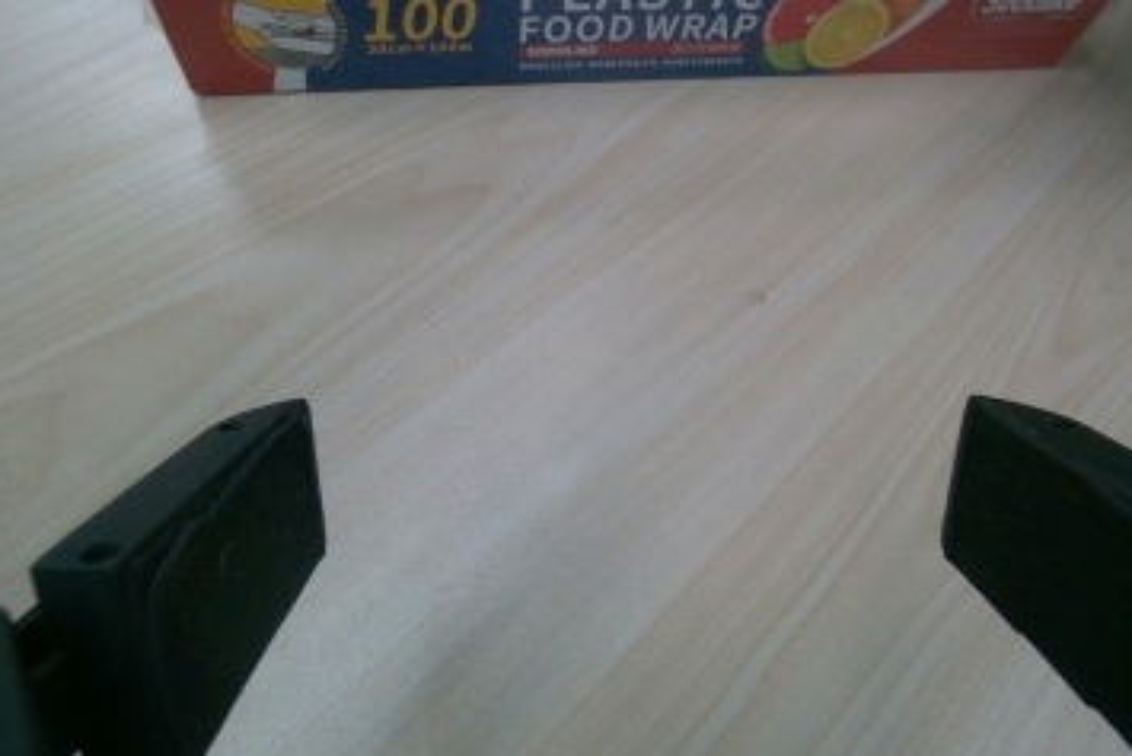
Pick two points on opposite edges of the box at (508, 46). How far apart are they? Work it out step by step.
True span: about 33.2 cm
Edge pixels: (173, 46), (1069, 46)
Apparent span = 1069 - 173 = 896 px
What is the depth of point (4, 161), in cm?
20.9
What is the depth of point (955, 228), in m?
0.24
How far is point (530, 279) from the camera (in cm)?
21.0
